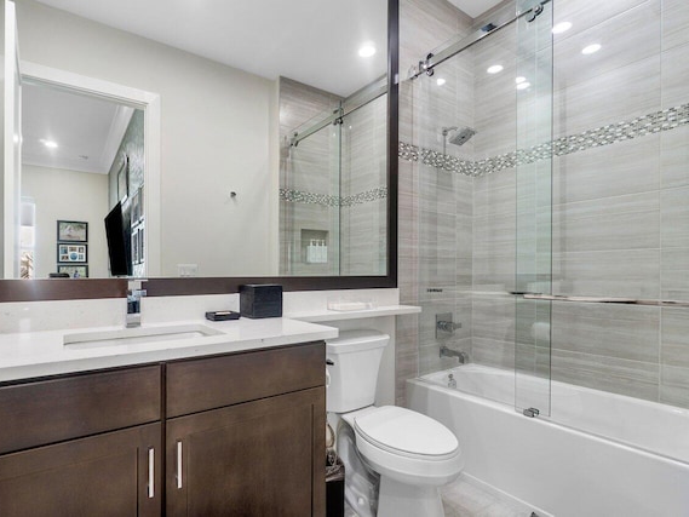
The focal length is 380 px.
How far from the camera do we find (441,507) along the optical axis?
152 cm

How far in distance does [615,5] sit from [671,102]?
2.11 feet

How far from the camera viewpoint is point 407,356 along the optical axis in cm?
228

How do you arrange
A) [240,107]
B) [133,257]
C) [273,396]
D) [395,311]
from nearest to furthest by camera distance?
[273,396], [133,257], [240,107], [395,311]

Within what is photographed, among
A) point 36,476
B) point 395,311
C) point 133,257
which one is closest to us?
point 36,476

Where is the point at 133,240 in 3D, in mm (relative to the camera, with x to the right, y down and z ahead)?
(-774, -66, 1371)

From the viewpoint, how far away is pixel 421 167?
7.66ft

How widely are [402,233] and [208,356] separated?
1.47m

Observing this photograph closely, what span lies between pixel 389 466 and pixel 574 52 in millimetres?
2430

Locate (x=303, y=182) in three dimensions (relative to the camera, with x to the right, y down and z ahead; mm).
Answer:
(-202, -374, 1844)

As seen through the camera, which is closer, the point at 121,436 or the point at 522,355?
the point at 121,436

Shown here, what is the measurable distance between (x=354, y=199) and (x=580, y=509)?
68.1 inches

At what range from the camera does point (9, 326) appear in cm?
115

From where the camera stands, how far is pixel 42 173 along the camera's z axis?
48.5 inches

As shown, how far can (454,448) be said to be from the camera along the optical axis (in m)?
1.42

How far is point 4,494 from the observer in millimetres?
758

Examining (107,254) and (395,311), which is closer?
(107,254)

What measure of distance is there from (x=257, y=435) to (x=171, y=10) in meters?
1.57

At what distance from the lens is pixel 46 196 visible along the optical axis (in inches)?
48.5

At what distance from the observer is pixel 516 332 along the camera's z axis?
215cm

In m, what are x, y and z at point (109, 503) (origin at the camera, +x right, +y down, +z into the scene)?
(-0.55, 0.57, 0.87)

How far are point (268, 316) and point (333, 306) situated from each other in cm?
42

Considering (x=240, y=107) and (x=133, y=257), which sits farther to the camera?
(x=240, y=107)
